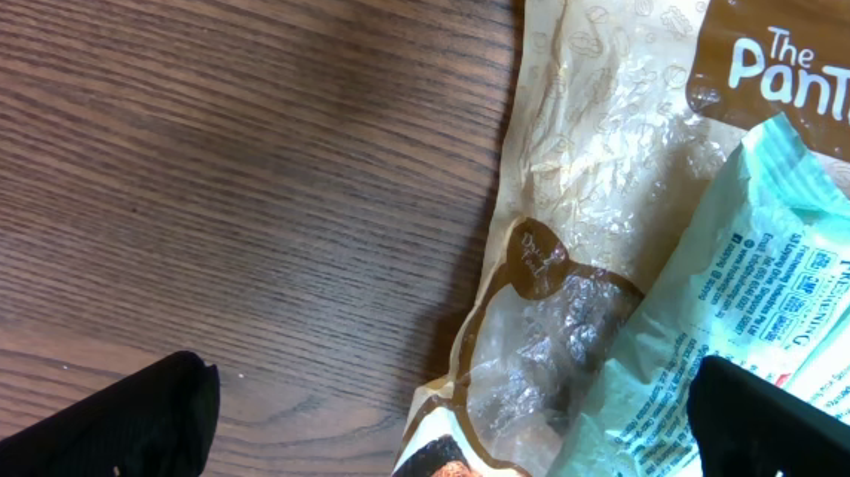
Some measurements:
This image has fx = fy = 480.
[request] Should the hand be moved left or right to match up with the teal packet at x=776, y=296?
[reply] Right, as far as I can tell.
